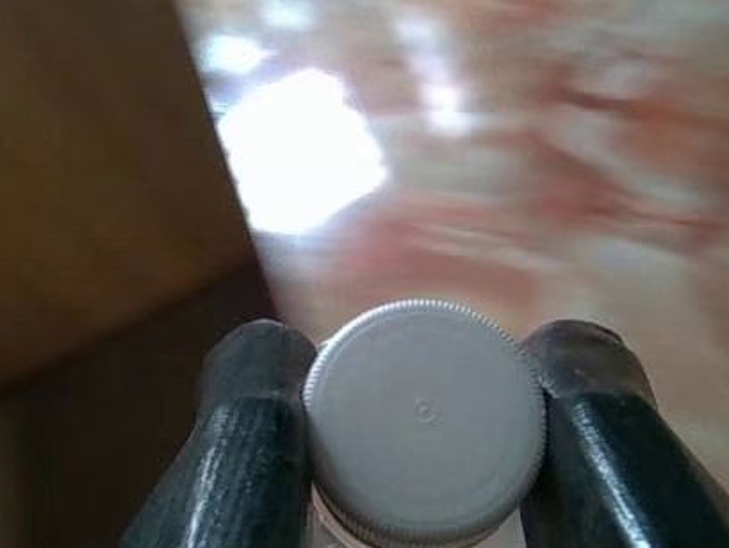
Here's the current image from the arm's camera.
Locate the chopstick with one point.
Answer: can't see any chopstick
Is there a white screw cap in this image? Return a boolean.
Answer: true
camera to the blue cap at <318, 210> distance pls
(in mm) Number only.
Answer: not in this picture
